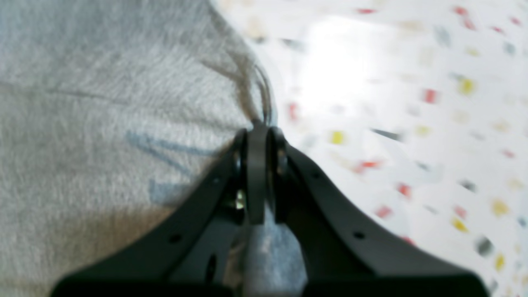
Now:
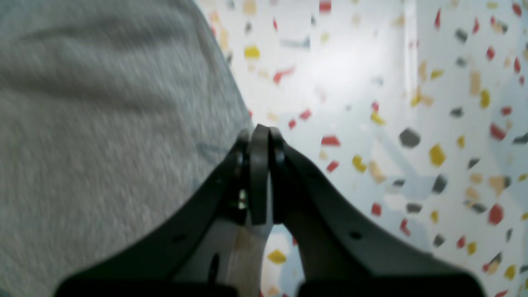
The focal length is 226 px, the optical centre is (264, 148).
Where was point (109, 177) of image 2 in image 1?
hidden
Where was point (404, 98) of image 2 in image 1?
[488, 195]
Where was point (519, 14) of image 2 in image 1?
out of view
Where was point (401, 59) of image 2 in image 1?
[495, 151]
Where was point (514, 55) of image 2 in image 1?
out of view
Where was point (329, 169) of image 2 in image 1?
hidden
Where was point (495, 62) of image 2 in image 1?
out of view
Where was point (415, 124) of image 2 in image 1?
[493, 224]
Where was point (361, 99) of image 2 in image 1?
[445, 191]
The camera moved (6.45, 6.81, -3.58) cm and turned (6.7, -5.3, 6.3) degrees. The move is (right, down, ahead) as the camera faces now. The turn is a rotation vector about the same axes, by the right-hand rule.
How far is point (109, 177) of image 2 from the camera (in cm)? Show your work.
In image 1: hidden, so can't triangulate
Depth ≈ 17.1 cm
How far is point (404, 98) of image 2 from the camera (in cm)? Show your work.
In image 1: (488, 195)
Lens distortion: small
With the camera's turn undone = (488, 195) rotated by (-6.7, 5.3, -6.3) degrees = (547, 200)
Shift in x = 547 − 404 = 143 px
Pixels from centre = 547 − 264 = 283 px
Depth = (focal length × move right − pixels from centre × move ahead) ÷ shift = (226 × 6.45 − 283 × (-3.58)) ÷ 143 = (1457.7 − (-1013.14)) ÷ 143 = 2470.84 ÷ 143 = 17.3 cm
